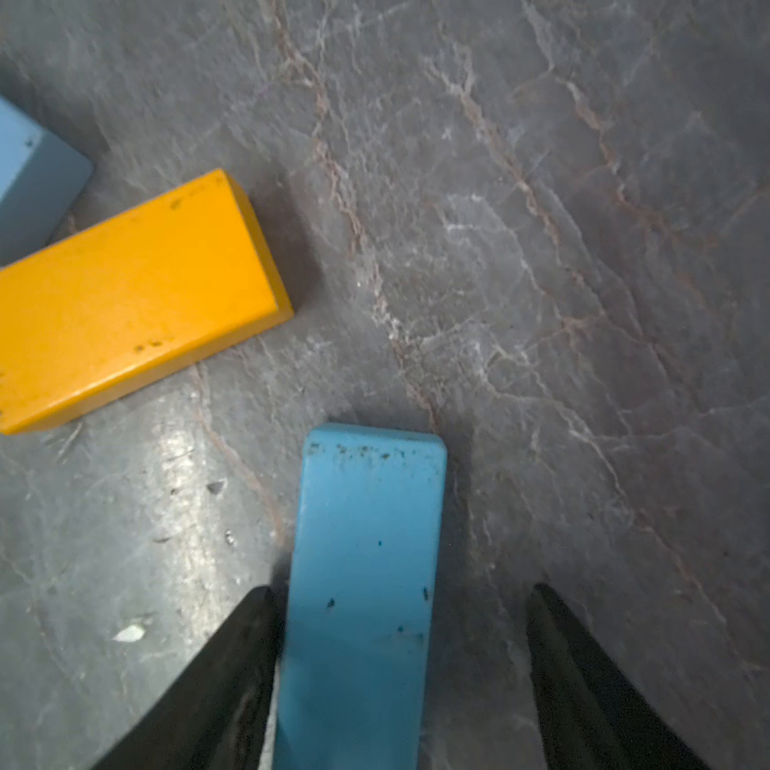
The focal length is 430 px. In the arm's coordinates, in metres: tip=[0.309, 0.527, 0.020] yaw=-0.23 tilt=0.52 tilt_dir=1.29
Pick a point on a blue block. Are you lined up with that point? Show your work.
Blue block: pixel (363, 536)
Where the gripper would land: (404, 622)
Offset right in the picture ≈ -0.009 m
Offset up in the picture ≈ 0.021 m
Picture right, in the arm's axes = (cos(yaw), sin(yaw)) = (cos(-0.23), sin(-0.23)) = (0.974, -0.228)
Picture up, in the arm's axes = (-sin(yaw), cos(yaw)) = (0.228, 0.974)
Move = offset right × picture right + offset up × picture up = -0.009 × (0.974, -0.228) + 0.021 × (0.228, 0.974) = (-0.004, 0.023) m
New position = tip + move = (0.309, 0.527) + (-0.004, 0.023) = (0.305, 0.550) m
Length of the move = √((-0.004)² + 0.023²) = 0.023 m
Lined up (within 0.02 m)? 0.023 ≥ 0.02, so no
